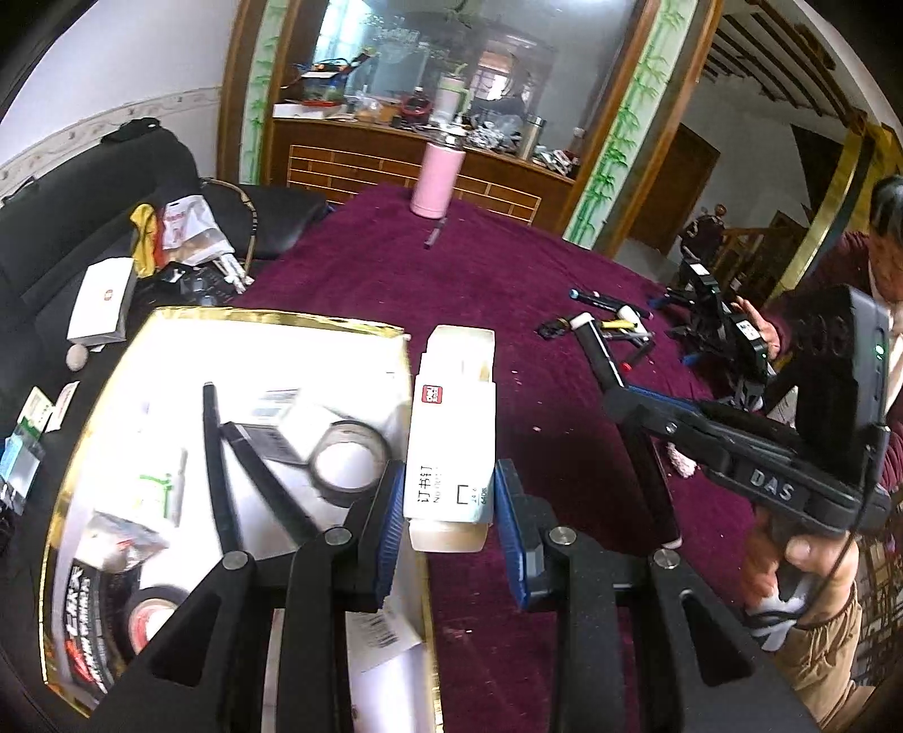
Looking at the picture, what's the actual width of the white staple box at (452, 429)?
Roughly 31 millimeters
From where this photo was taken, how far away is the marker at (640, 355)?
Roughly 459 millimeters
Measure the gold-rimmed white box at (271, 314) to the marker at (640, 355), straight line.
Roughly 475 millimeters
